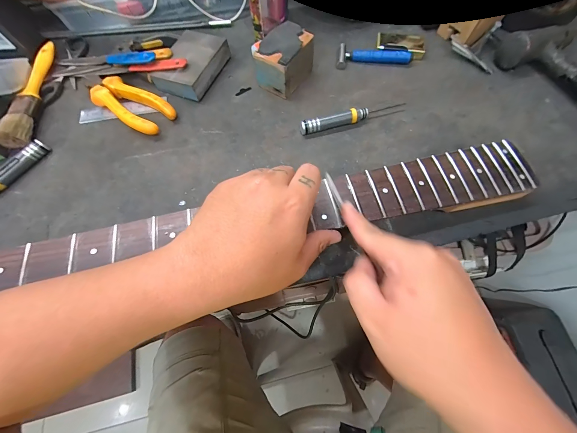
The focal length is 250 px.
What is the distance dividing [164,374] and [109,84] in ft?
1.458

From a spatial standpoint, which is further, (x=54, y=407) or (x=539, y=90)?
(x=54, y=407)

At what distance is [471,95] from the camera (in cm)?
34.2

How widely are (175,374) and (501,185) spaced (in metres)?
0.518

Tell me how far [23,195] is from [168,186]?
18.0cm

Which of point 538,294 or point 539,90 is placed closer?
point 539,90

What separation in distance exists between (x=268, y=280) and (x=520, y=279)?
3.265 feet

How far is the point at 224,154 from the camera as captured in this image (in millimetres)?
316

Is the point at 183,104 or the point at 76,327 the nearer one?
the point at 76,327

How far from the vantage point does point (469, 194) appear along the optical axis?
259 millimetres

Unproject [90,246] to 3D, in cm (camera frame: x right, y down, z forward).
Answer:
(-18.8, 2.8, 23.5)

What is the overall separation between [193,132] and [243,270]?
233 mm

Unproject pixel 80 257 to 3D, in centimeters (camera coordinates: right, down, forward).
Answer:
(-19.5, 3.8, 23.2)

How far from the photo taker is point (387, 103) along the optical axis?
338 millimetres

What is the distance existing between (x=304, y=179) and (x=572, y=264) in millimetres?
883

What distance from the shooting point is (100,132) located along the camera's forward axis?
33.5 centimetres

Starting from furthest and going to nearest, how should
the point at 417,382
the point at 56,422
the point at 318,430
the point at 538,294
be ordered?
1. the point at 56,422
2. the point at 538,294
3. the point at 318,430
4. the point at 417,382

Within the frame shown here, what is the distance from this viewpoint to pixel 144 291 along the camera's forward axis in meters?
0.171

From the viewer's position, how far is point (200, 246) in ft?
0.608

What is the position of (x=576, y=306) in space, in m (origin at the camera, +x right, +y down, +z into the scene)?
(0.766, 0.238, 0.657)

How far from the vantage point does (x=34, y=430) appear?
2.628 ft

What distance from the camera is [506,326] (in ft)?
2.266

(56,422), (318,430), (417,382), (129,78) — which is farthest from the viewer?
(56,422)
